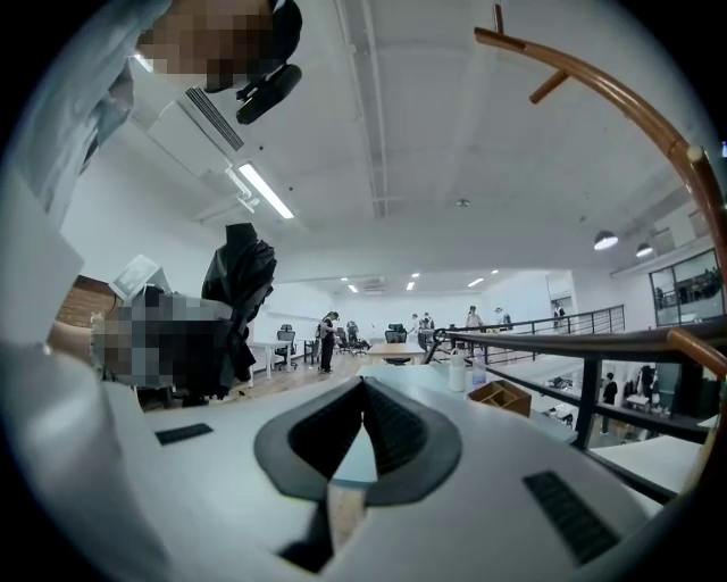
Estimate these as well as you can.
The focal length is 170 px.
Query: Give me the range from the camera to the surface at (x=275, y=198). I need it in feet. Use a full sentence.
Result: Relative to the camera, the surface at (x=275, y=198) sits at a depth of 7.2 feet.
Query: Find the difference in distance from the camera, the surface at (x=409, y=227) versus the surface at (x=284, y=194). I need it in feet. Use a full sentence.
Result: Along the optical axis, the surface at (x=409, y=227) is offset behind the surface at (x=284, y=194) by 2.2 feet.
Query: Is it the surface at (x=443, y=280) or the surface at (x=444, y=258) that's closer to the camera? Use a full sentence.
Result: Of the surface at (x=444, y=258) and the surface at (x=443, y=280), the one nearer the lens is the surface at (x=444, y=258).
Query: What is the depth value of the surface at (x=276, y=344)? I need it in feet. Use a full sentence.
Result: From the viewpoint of this photo, the surface at (x=276, y=344) is 12.1 feet away.
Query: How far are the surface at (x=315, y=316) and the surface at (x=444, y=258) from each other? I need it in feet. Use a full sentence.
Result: Measured point to point, the surface at (x=315, y=316) and the surface at (x=444, y=258) are 14.0 feet apart.
